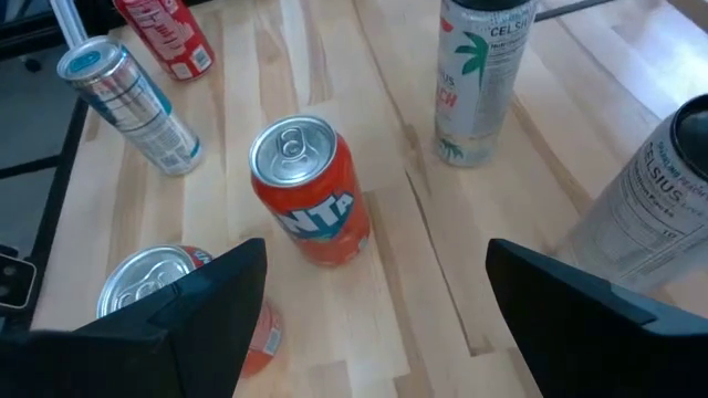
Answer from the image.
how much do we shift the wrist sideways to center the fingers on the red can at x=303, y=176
Close to 1.5 in to the left.

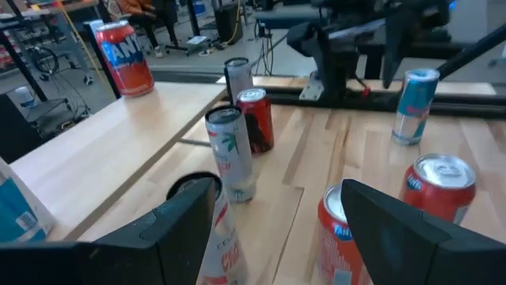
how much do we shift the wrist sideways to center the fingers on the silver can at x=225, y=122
Close to 2.0 in to the left.

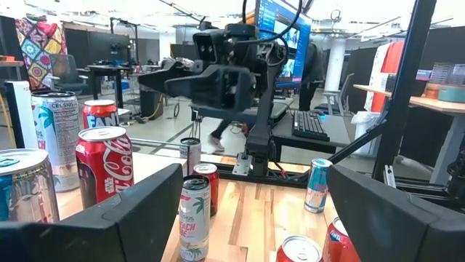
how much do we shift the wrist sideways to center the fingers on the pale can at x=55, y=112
Close to 10.7 in to the left.

